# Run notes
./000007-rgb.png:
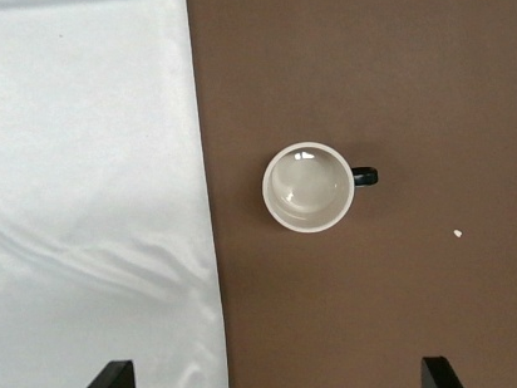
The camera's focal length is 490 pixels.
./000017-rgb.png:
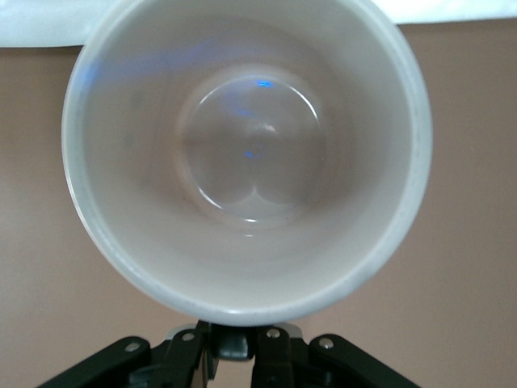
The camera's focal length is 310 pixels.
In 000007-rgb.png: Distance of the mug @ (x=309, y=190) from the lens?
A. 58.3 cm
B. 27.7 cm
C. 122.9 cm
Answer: A
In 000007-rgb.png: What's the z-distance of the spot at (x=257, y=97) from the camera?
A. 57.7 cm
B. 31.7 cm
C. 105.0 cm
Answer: A
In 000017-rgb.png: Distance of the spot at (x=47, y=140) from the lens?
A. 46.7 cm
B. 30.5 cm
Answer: B
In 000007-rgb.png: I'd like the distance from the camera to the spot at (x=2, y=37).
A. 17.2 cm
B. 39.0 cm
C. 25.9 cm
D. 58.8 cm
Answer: D
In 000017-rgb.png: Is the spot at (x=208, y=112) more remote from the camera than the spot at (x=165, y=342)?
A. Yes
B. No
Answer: A
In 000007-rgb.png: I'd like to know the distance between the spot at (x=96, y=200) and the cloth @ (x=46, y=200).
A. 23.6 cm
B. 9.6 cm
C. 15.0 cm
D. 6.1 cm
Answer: D
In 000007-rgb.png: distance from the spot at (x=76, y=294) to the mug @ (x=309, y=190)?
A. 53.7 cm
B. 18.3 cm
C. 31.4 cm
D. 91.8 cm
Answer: C
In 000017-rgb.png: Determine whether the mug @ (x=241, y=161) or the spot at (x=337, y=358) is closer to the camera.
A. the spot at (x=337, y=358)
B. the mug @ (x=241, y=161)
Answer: A
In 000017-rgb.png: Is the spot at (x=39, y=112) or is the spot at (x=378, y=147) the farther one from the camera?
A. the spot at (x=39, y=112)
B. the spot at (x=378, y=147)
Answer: A
